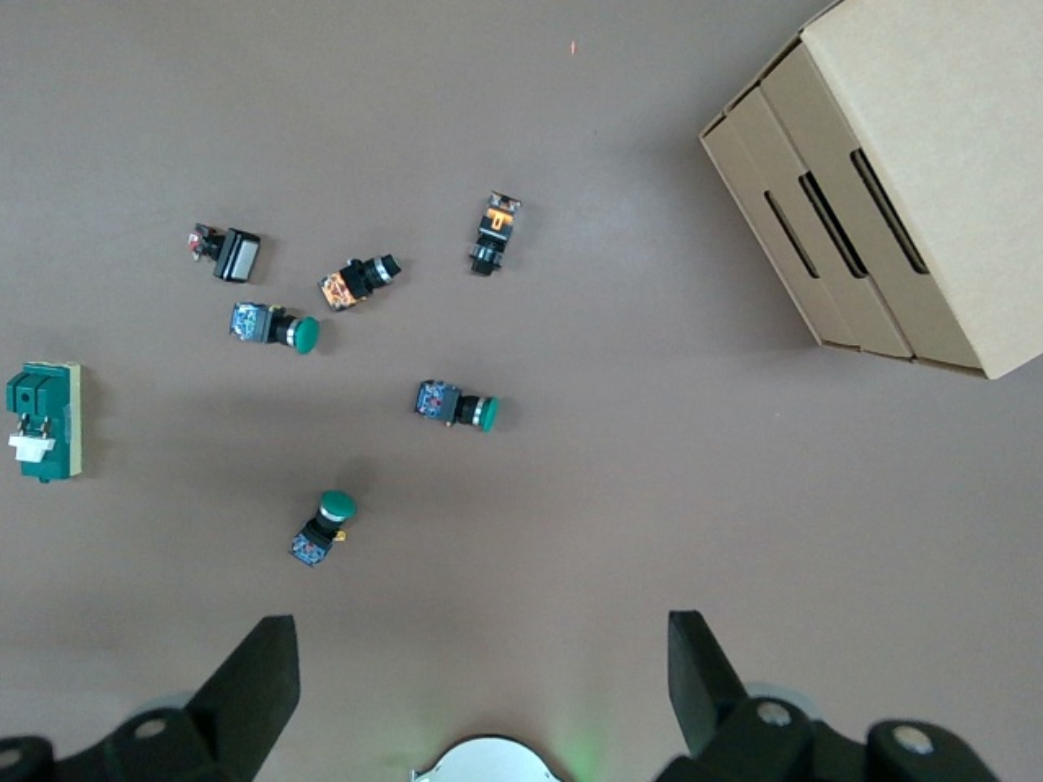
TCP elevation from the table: 0.493 m
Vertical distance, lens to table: 0.645 m
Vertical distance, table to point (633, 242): 0.000 m
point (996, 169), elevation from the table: 0.251 m
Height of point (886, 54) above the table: 0.251 m
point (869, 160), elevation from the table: 0.248 m
